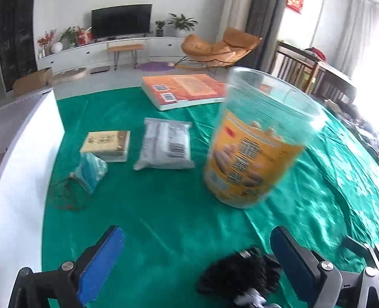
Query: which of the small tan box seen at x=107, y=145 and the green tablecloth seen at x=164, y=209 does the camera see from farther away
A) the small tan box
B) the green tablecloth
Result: A
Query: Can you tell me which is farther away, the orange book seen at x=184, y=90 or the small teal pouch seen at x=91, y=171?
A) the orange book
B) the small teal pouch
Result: A
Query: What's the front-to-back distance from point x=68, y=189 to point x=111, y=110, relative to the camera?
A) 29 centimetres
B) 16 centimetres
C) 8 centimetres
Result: B
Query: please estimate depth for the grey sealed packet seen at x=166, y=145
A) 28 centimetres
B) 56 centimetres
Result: A
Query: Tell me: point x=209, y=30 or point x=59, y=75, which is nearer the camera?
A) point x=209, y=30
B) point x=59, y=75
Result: B
